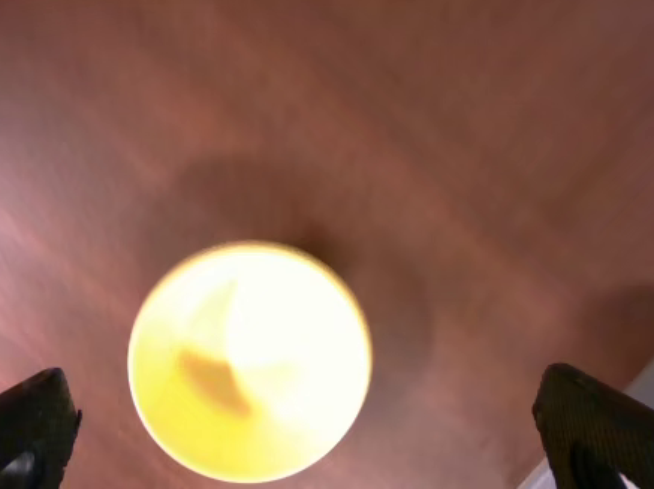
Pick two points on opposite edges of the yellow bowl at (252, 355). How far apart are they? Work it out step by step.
Actual size ≈ 12.4 cm
Edges: (129, 362), (370, 362)
Apparent size = 370 - 129 = 241 px
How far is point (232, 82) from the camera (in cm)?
28.6
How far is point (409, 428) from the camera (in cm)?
29.8
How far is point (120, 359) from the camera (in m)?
0.29
